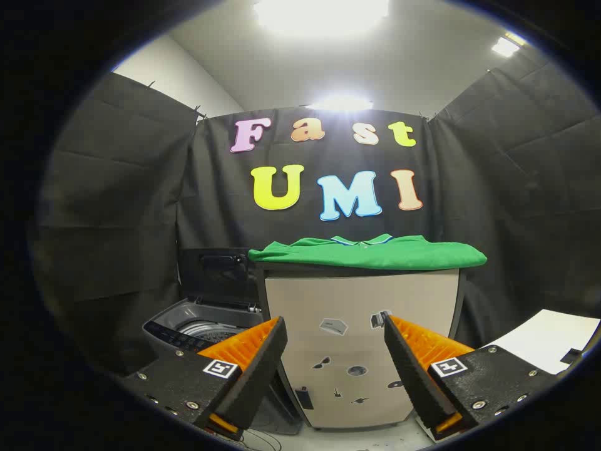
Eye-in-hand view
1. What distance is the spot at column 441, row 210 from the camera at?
about 101.9 centimeters
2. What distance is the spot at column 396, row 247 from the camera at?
about 37.5 centimeters
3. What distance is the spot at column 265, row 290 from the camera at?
about 35.0 centimeters
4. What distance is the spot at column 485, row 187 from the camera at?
about 70.4 centimeters
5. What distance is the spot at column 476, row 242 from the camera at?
about 76.9 centimeters
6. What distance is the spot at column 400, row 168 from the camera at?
about 111.5 centimeters
